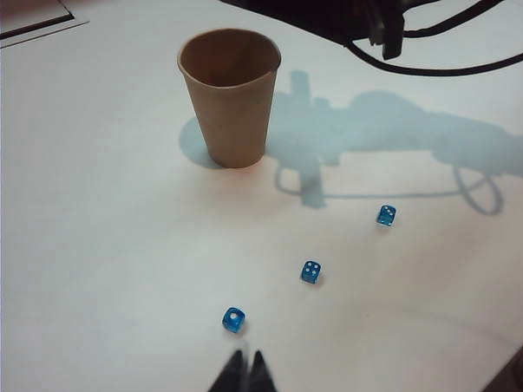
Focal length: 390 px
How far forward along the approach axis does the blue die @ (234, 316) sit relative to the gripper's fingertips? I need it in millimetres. about 125 millimetres
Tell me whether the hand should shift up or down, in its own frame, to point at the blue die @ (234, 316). down
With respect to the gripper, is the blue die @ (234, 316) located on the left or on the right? left
